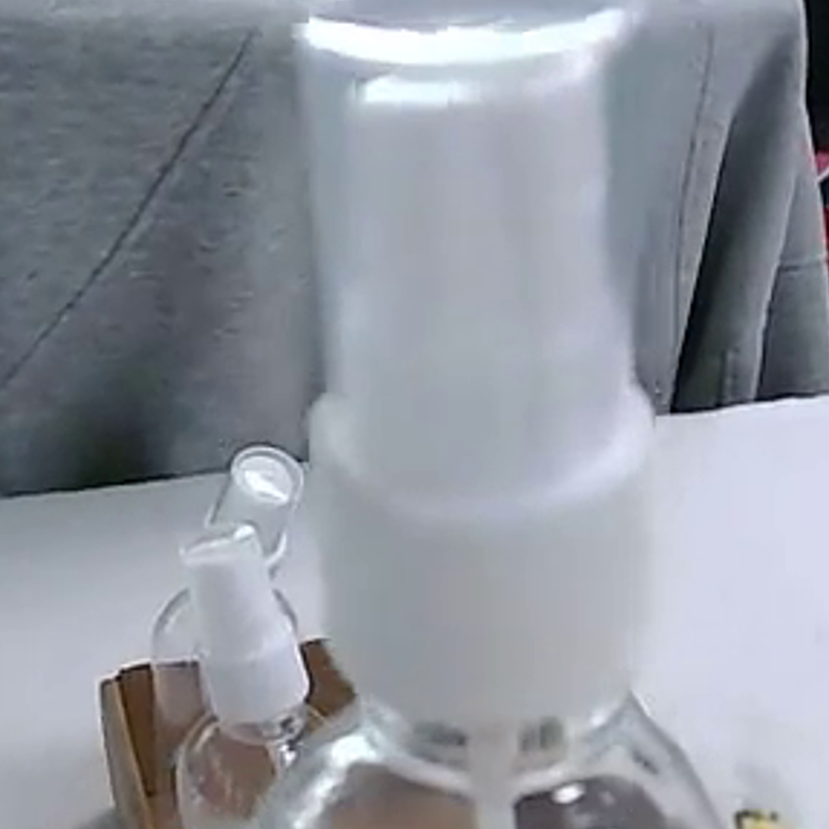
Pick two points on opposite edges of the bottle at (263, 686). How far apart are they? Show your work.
Real span: about 2.4 cm
Endpoints: (202, 685), (306, 688)
Apparent span = sqrt((306 - 202)^2 + (688 - 685)^2) = 104 px
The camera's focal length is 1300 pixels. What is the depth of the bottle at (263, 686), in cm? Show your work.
Depth = focal length * real span / apparent span = 1300 * 2.4 / 104 = 30.0 cm
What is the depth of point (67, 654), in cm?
47.3
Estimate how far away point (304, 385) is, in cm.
55.8
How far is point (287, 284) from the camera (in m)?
0.527
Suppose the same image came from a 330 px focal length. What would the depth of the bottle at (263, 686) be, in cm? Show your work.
Depth = focal length * real span / apparent span = 330 * 2.4 / 104 = 7.6 cm
